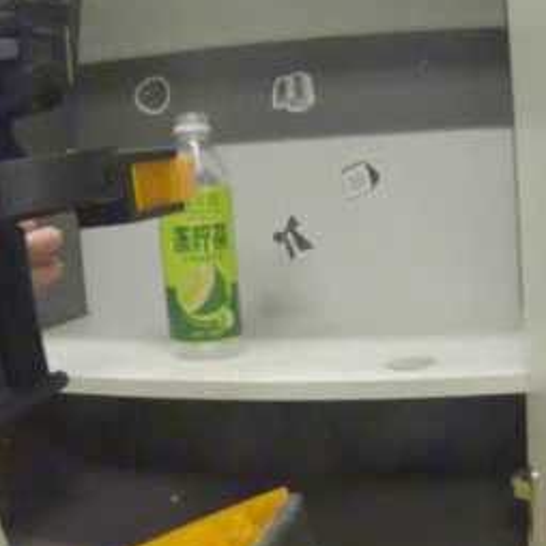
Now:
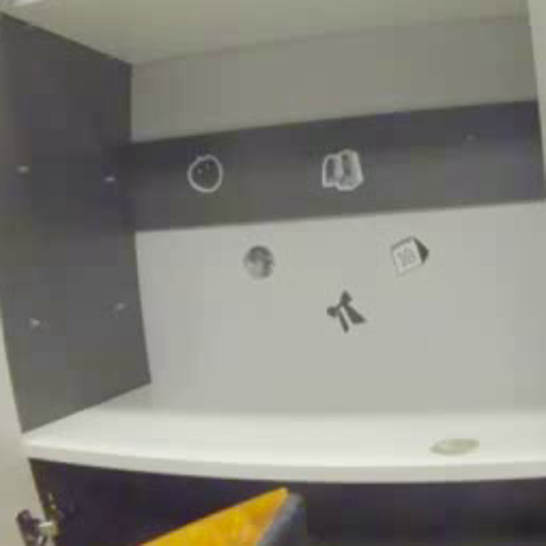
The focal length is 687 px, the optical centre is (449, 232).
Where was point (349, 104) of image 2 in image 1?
[304, 27]
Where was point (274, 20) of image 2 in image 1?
out of view
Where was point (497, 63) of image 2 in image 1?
out of view
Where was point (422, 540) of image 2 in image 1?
[368, 482]
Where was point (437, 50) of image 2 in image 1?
out of view
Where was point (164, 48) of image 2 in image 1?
out of view
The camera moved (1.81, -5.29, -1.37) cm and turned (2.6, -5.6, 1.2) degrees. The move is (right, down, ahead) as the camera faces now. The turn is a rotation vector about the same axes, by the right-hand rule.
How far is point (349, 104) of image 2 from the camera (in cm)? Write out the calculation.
Match in image 1: (304, 27)
Lens distortion: too large to triangulate
Depth ≈ 70.7 cm
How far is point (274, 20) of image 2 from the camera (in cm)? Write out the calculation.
Match in image 1: out of view, so can't triangulate
Depth ≈ 65.1 cm
